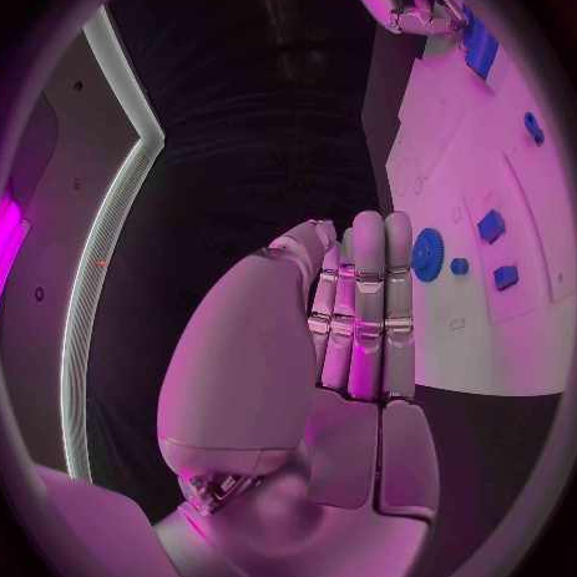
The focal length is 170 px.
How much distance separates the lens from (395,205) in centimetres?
28.8

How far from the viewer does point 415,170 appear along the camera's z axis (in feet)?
0.67

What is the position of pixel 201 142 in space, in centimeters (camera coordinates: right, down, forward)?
(-63.9, -85.6, 96.3)

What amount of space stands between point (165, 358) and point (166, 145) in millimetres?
1433

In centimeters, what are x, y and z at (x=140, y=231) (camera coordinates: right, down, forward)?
(-103.7, -31.9, 88.2)

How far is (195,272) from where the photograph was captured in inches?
29.60

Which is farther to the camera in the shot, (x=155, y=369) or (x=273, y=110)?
(x=273, y=110)

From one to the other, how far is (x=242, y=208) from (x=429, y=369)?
0.85m

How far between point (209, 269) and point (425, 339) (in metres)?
0.80

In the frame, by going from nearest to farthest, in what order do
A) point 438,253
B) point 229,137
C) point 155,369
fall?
point 438,253
point 155,369
point 229,137

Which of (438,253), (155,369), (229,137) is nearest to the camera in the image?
(438,253)

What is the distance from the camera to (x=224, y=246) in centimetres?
75.9

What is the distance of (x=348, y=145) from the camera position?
822 millimetres

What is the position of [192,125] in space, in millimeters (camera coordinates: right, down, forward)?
(-825, -1124, 1049)

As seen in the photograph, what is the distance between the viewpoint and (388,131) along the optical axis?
300 millimetres

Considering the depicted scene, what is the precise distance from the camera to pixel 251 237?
2.467ft

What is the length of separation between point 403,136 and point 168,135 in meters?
1.84

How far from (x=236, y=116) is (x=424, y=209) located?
4.444ft

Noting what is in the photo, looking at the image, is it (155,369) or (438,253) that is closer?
(438,253)

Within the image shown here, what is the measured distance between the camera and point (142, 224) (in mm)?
888

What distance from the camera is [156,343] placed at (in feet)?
2.32

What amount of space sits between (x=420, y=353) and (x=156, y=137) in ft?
7.22

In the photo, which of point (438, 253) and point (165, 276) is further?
point (165, 276)
